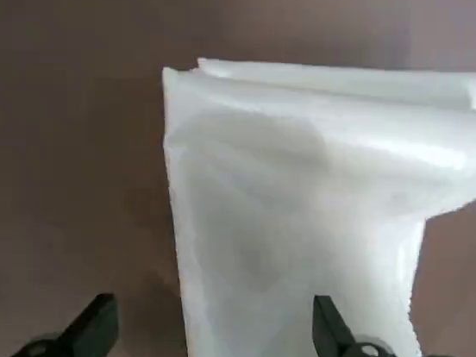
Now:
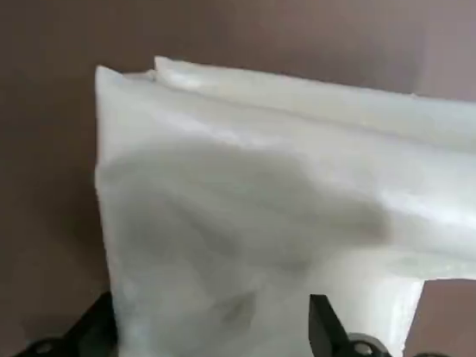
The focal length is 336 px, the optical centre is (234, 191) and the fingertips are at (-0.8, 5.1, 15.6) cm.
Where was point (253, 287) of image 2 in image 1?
[282, 236]
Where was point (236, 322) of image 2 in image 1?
[271, 269]
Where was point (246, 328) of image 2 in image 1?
[278, 276]
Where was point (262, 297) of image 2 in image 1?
[290, 247]
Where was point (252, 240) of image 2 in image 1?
[281, 191]
